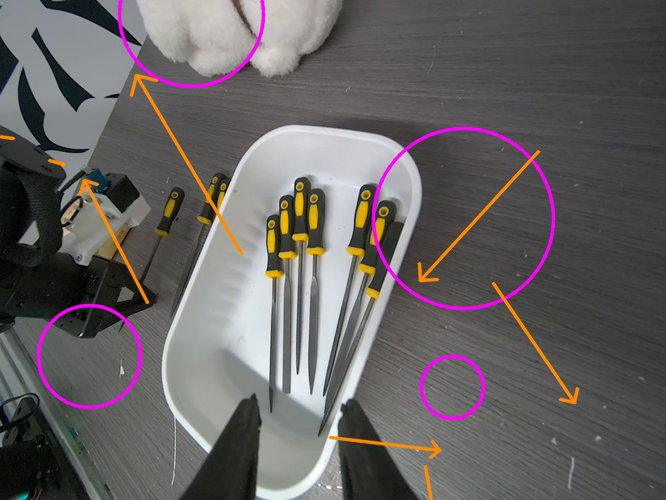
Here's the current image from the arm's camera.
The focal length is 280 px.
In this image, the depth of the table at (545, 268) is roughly 21.5 centimetres.
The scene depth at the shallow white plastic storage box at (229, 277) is 26.6 centimetres.
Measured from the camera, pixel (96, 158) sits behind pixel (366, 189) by 23.1 centimetres.
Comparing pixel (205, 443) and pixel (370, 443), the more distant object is pixel (205, 443).
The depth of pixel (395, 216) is 24.7 centimetres.
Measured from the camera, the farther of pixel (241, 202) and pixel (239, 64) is pixel (239, 64).
